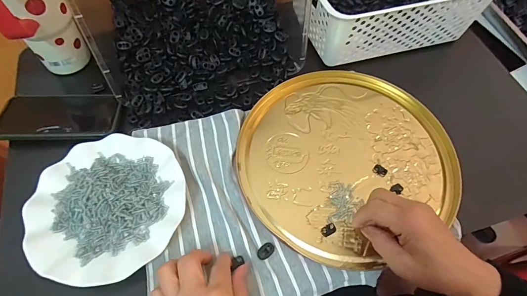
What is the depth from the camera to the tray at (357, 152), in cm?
43.6
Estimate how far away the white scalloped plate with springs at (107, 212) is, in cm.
38.3
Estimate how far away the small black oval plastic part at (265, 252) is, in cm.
37.2
